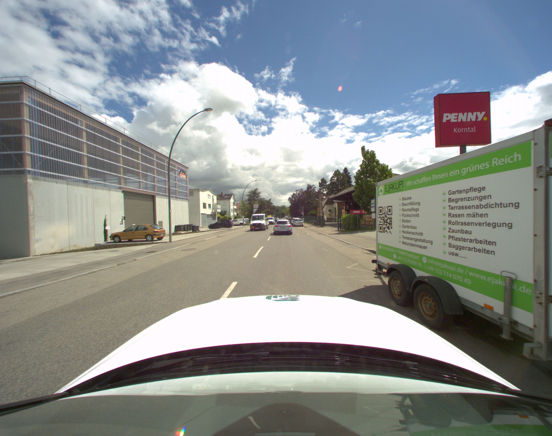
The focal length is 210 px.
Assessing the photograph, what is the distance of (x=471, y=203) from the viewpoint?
244 centimetres

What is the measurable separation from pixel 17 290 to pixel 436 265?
9.21 m

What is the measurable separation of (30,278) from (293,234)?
54.2 ft

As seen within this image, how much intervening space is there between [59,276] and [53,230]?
50.7 ft

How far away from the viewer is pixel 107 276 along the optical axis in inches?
251

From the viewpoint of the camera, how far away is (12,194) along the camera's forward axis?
15243mm

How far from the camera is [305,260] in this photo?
744 centimetres

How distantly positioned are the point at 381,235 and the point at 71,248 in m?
24.7

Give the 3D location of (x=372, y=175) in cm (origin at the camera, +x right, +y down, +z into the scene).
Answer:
(940, -409, 2097)

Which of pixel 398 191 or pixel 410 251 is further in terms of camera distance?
pixel 398 191

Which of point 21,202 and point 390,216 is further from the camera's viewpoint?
point 21,202

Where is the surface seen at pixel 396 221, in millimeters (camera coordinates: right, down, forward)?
(2243, 86, 3969)

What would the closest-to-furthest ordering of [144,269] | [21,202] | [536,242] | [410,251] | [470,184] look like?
1. [536,242]
2. [470,184]
3. [410,251]
4. [144,269]
5. [21,202]

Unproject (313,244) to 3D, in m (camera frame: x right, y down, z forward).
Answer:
(2.02, 1.61, 12.27)

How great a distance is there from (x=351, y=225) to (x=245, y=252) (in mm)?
14036

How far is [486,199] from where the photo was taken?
2247mm

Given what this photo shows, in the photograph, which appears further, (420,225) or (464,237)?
(420,225)

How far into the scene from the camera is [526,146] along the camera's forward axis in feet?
6.22

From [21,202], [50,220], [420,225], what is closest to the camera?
[420,225]

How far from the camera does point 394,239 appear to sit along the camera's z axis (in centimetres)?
405

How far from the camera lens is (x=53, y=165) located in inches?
662

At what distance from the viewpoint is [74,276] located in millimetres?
6437

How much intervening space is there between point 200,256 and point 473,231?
29.2 ft
